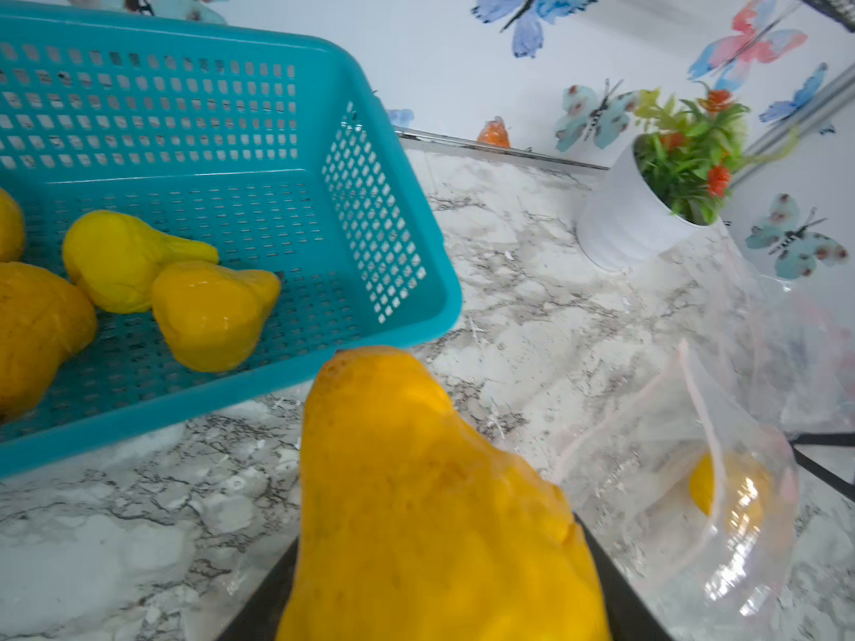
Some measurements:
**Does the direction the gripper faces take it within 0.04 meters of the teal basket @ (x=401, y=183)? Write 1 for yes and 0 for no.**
0

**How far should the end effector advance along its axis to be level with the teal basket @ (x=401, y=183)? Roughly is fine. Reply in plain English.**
In the pointing direction, the distance still to close between the jaws and the teal basket @ (x=401, y=183) is 0.23 meters.

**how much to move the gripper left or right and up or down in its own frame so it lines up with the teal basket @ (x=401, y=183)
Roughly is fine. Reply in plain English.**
To center the teal basket @ (x=401, y=183) on the tool axis, the gripper moves 0.02 meters to the left and 0.06 meters up.

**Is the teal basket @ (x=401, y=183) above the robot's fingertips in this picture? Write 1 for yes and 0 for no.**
1.

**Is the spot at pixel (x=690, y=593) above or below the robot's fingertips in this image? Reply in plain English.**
The spot at pixel (x=690, y=593) appears below the robot's fingertips in the image.

